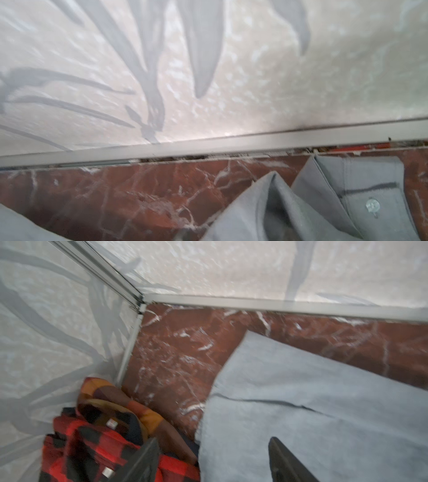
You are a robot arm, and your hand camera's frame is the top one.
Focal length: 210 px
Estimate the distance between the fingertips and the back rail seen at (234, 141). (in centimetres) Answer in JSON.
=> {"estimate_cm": 20.1}
